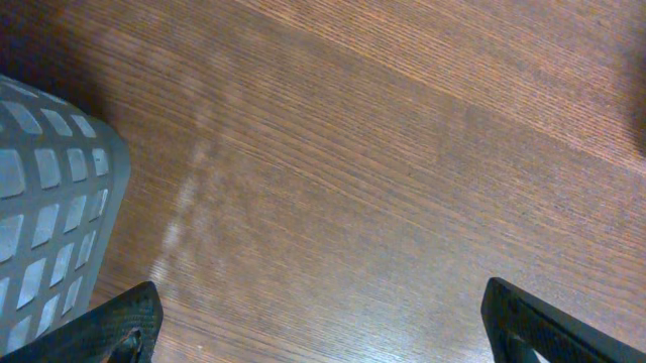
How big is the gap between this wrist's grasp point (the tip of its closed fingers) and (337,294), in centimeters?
19.1

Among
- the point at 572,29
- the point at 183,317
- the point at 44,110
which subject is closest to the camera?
the point at 44,110

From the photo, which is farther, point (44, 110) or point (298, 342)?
point (298, 342)

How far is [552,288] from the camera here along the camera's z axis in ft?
0.89

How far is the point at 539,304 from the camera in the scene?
0.07 metres

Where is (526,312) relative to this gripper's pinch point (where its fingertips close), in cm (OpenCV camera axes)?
(4.8, -0.4, -2.0)

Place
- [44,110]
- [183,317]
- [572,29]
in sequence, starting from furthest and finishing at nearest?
[183,317] > [572,29] > [44,110]

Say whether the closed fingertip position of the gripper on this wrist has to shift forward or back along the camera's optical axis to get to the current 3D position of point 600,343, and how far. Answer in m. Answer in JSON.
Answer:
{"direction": "back", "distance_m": 0.035}

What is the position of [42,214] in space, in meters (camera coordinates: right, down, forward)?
(-0.152, 0.017, 0.175)

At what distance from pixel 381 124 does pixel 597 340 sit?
208 mm

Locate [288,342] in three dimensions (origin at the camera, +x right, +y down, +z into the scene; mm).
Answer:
(-31, 139, 283)

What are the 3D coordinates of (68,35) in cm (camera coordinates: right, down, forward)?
(-19.8, -11.4, 25.1)

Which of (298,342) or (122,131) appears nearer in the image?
(122,131)

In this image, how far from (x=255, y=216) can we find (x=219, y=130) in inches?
2.92

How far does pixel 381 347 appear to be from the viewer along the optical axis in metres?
0.28

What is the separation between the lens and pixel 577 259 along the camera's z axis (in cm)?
26.6

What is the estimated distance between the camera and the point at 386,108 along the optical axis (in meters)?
0.25

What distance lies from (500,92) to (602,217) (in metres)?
0.13

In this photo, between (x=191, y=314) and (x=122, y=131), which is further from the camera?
(x=191, y=314)

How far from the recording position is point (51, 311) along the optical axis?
21.2 cm

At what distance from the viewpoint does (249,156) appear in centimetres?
26.1

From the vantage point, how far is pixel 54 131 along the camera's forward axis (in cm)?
18.4

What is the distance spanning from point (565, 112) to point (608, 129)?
0.04 m

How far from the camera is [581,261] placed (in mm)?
266

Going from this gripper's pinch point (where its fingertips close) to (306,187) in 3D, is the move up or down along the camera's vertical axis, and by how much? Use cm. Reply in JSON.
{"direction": "up", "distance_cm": 3.0}

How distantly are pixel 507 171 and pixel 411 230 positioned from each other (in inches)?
3.47

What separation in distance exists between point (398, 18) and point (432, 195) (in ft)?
0.45
